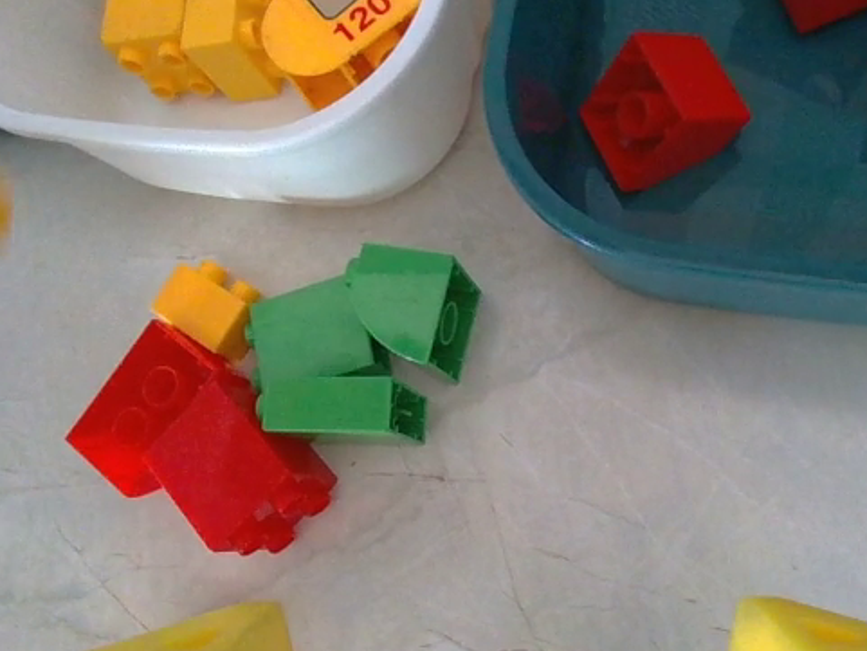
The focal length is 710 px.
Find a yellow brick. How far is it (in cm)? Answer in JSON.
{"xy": [193, 303], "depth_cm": 23.2}
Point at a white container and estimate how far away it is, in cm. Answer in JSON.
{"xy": [29, 65], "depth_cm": 23.2}
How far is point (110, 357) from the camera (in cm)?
25.3
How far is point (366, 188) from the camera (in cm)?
22.1
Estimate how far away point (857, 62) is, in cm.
21.1
